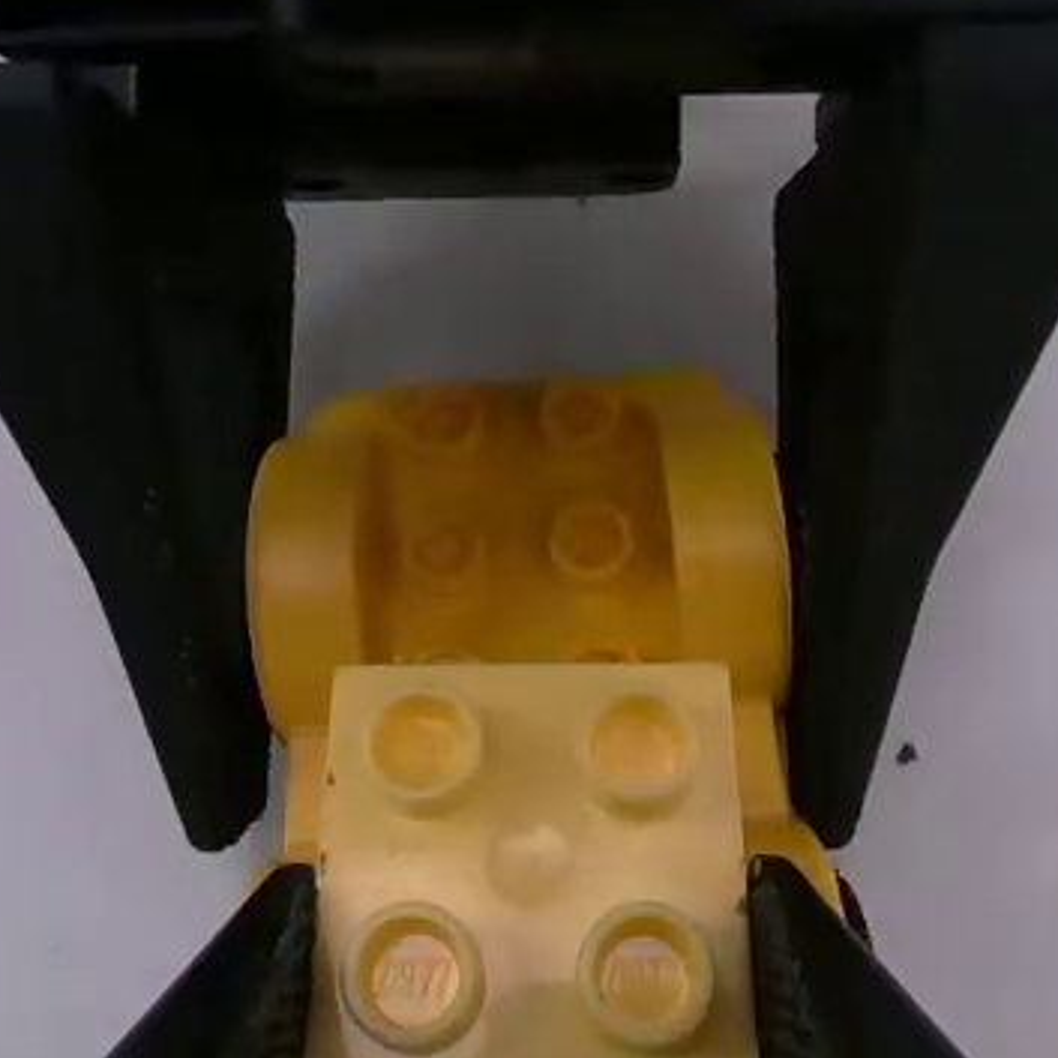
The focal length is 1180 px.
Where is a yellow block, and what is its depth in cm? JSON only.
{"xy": [531, 1026], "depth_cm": 8.1}
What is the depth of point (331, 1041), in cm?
8.2
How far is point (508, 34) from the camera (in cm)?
8.9
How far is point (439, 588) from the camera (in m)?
0.12
